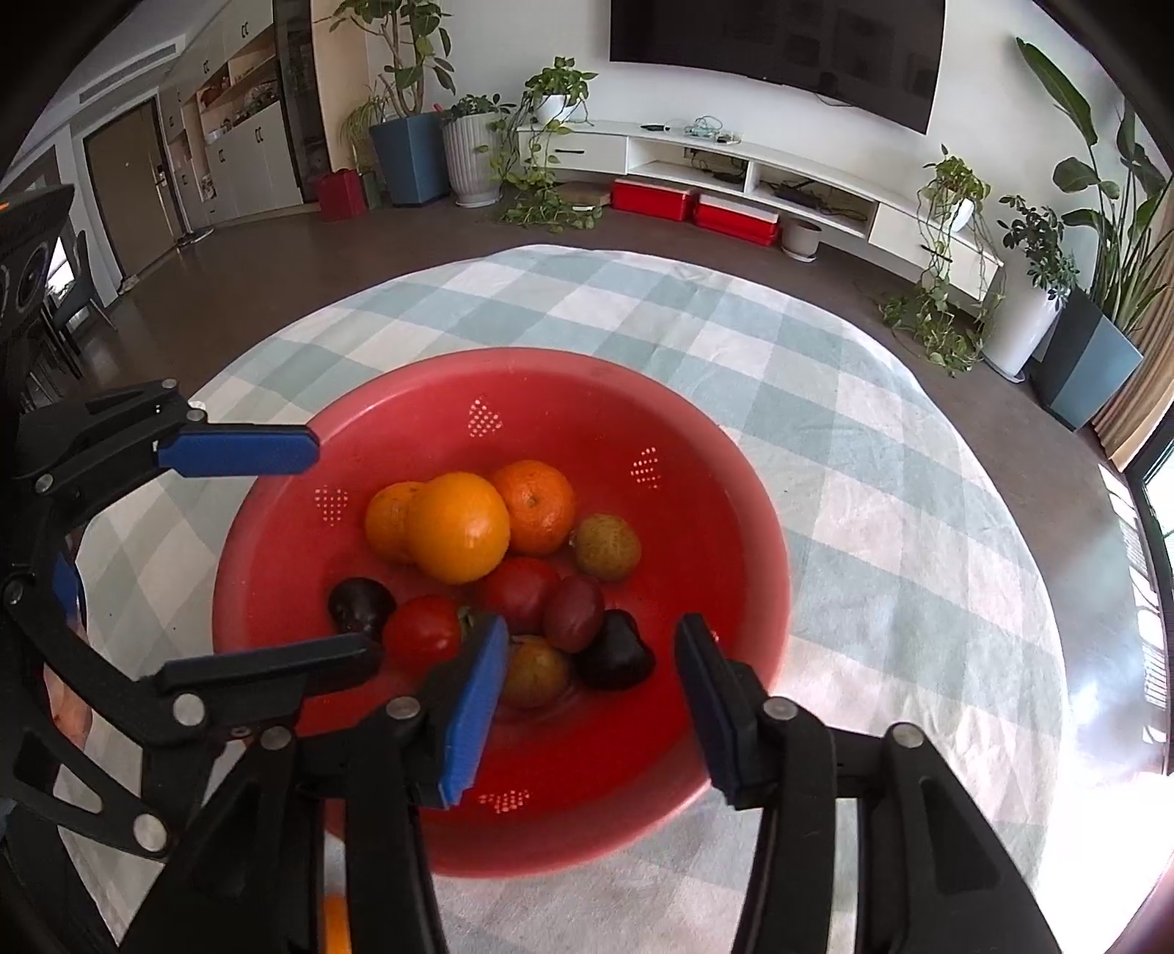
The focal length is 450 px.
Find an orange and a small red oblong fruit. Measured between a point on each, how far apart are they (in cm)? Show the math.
Orange: at (458, 521), depth ≈ 14.4 cm
Small red oblong fruit: at (572, 617), depth ≈ 14.5 cm
Difference across the image ≈ 4.9 cm
Depth difference = 14.5 - 14.4 = 0.1 cm
Total distance = √(difference across the image² + depth difference²) = √(4.9² + 0.1²) = 4.9 cm
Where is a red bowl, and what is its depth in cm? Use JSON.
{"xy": [572, 780], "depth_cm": 11.4}
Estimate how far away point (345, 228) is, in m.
1.828
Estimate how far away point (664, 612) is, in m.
0.167
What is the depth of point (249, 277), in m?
1.628
